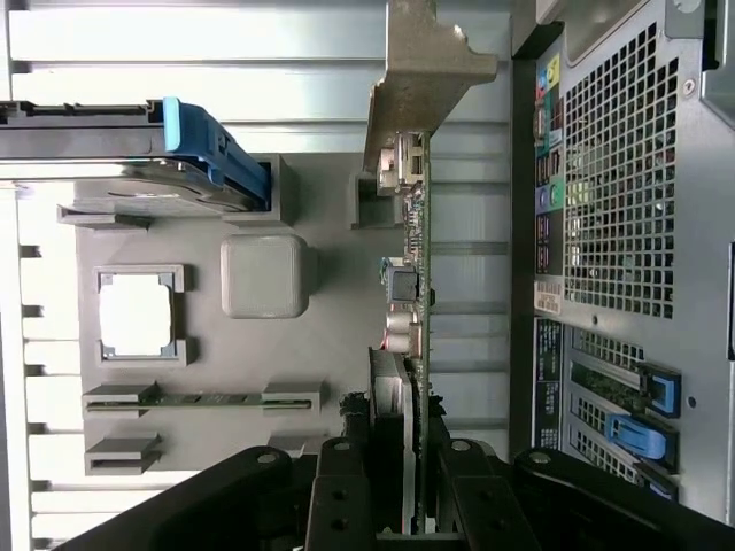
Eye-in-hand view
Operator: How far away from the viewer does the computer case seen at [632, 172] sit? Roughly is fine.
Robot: 19 centimeters
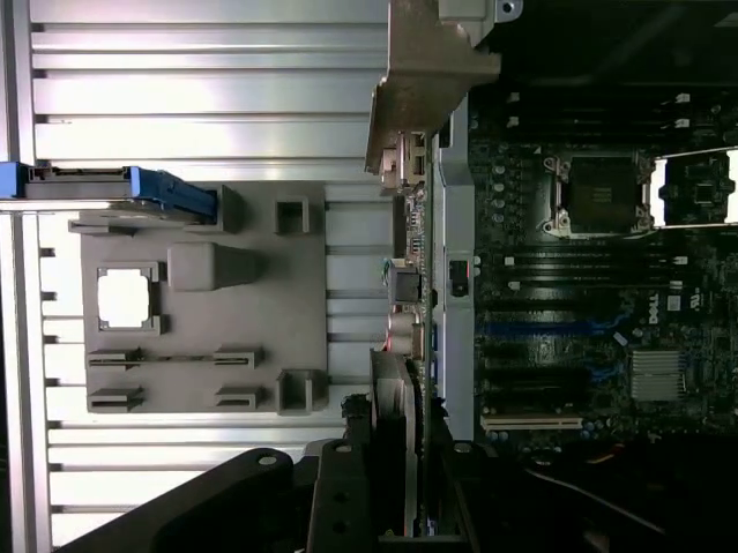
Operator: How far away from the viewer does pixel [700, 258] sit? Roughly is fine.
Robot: 40 centimeters
